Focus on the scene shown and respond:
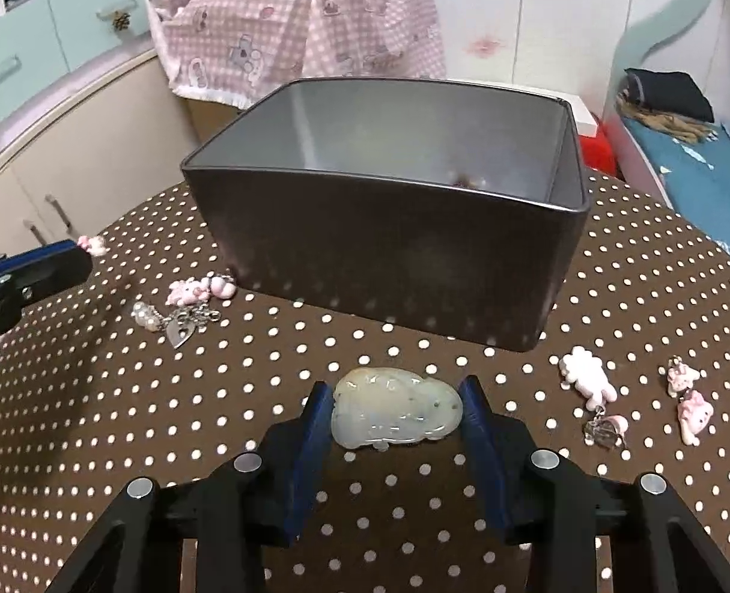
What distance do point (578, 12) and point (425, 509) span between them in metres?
1.504

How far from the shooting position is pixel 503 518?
62mm

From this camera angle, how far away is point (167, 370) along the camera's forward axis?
15.1 centimetres

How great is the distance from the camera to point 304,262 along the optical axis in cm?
14.3

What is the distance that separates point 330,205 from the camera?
115mm

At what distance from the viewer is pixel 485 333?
5.34 inches

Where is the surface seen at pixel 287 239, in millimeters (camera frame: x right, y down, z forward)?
(-29, -21, 136)

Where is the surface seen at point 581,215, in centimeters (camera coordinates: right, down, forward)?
(5.7, -2.2, 8.5)

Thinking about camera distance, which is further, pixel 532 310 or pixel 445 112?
pixel 445 112

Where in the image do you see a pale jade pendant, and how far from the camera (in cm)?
(396,407), 11.9 cm

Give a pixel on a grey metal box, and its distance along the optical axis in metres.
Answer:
[399, 240], 0.116 metres

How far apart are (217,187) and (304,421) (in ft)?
0.291

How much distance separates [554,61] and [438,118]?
1.355m

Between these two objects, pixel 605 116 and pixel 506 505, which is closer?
pixel 506 505

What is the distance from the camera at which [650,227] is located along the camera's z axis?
173mm

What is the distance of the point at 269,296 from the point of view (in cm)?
17.2

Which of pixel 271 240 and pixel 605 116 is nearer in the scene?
pixel 271 240

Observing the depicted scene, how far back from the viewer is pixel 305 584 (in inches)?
3.60
